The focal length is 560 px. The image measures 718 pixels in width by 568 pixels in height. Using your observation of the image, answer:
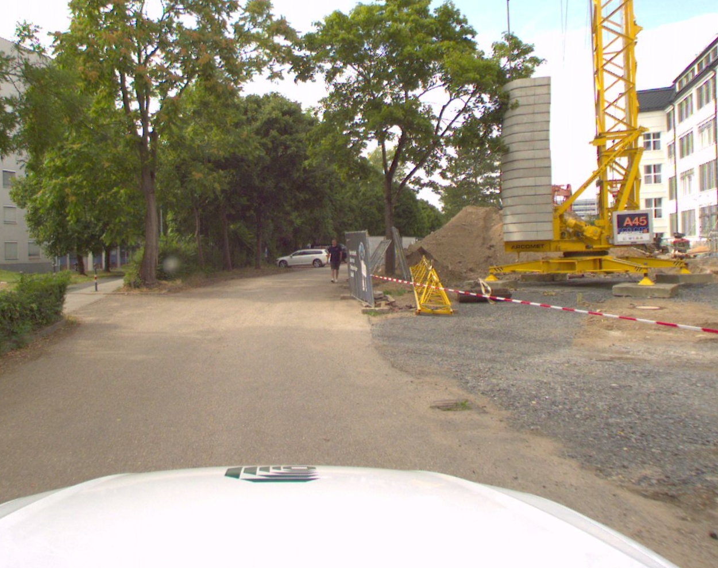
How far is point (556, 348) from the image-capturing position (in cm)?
947

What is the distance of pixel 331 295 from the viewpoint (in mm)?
18073

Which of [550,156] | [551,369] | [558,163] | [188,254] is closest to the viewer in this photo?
[551,369]

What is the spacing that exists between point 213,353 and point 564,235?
1409 centimetres

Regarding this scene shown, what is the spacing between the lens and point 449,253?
31.6 m

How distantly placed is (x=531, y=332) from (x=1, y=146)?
396 inches

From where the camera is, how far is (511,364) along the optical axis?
26.8ft

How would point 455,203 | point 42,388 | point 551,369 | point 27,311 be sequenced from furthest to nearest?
1. point 455,203
2. point 27,311
3. point 551,369
4. point 42,388

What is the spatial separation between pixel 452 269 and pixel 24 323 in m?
20.3

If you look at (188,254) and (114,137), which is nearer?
(114,137)

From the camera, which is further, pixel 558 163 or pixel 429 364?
pixel 558 163

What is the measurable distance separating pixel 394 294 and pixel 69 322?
383 inches

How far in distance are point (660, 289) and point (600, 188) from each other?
15.4ft

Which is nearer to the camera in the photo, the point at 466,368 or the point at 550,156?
the point at 466,368

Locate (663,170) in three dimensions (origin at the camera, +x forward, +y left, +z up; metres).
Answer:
(77.61, -37.35, 14.36)

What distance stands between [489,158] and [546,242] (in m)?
61.8

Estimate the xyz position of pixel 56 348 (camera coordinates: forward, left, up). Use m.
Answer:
(8.12, 4.77, -1.02)

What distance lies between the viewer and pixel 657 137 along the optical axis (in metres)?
73.8

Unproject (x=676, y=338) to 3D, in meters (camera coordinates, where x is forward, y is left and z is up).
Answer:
(10.24, -5.05, -0.84)

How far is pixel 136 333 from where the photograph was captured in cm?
995

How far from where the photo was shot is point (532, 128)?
18.3m

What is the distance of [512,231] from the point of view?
19.0 meters

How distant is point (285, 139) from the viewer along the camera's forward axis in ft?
97.7
